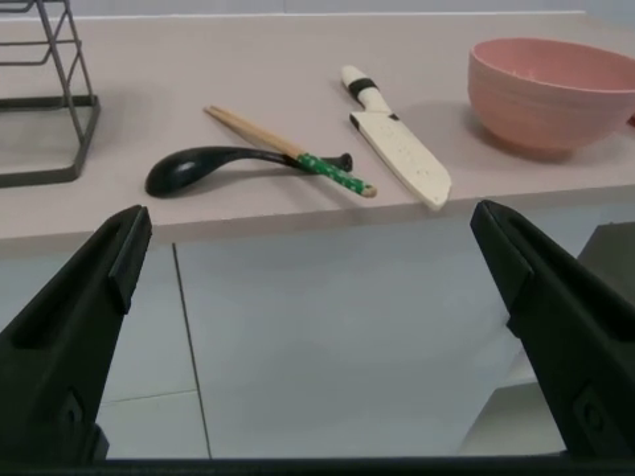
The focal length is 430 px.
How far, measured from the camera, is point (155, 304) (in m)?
0.35

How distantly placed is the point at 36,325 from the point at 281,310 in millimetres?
315

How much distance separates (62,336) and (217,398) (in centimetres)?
42.0

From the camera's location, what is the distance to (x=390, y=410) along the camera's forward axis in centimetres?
56.4

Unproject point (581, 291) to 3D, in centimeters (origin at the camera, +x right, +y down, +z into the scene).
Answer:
(5.6, 1.1, 9.7)

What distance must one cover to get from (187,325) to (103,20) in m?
0.62

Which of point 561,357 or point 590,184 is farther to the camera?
point 590,184

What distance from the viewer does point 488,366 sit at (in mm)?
543

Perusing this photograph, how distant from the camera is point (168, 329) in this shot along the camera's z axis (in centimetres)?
37.6

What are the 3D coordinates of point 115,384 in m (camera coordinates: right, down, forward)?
(-0.198, 0.143, 0.410)

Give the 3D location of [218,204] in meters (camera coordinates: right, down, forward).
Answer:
(-0.074, -0.025, 0.318)

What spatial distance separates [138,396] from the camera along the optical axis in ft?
1.41

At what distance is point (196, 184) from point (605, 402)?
11.85 inches

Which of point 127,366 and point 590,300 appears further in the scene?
point 127,366

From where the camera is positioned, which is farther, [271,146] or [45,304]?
[271,146]

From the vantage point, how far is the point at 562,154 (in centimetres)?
41.6

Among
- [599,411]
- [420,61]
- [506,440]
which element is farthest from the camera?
[506,440]

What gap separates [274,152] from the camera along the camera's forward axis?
1.230 feet

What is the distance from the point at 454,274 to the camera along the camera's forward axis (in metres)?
0.41

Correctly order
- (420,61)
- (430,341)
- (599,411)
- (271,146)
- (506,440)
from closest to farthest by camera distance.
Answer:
(599,411)
(271,146)
(430,341)
(420,61)
(506,440)

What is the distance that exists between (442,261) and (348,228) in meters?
0.10

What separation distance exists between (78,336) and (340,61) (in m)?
0.59

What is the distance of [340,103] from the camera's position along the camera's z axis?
0.48m
